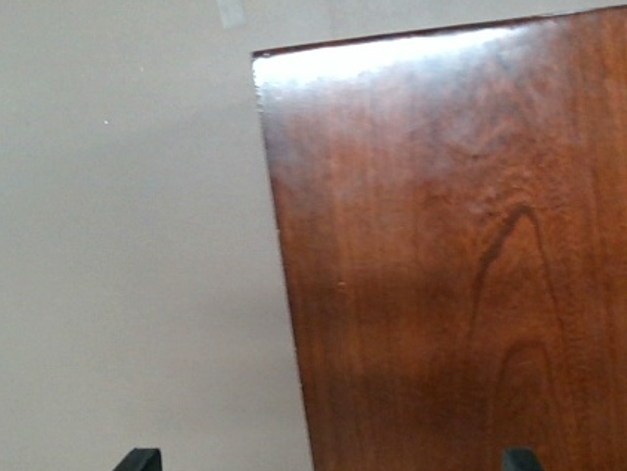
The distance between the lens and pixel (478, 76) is 34.5 cm.
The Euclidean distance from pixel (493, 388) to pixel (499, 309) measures 5.5 cm.
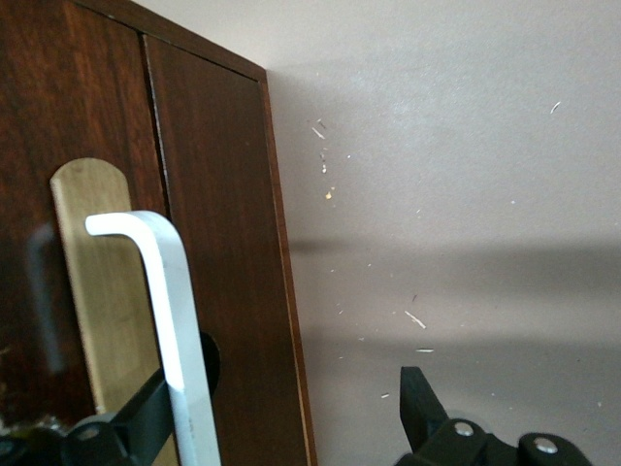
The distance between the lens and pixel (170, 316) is 12.7 cm.
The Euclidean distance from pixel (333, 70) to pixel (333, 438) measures 27.1 cm.
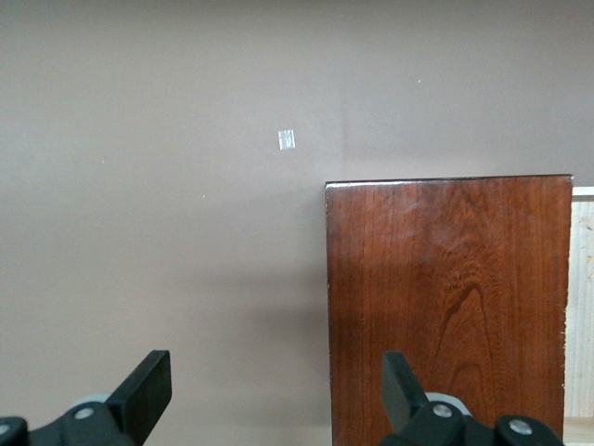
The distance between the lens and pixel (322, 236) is 59.7 cm.
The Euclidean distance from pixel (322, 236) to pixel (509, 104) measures 36.1 cm.
